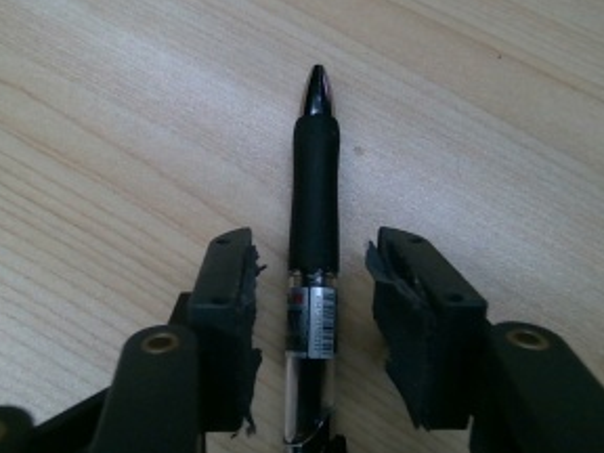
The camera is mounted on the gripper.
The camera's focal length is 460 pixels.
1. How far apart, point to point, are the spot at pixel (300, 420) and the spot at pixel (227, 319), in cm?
4.3
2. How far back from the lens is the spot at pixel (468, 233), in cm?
11.9
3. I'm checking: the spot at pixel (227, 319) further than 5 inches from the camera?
No.
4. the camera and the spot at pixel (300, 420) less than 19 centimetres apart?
Yes.
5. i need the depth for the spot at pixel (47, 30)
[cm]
12.7
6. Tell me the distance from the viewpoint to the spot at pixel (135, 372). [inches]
2.4
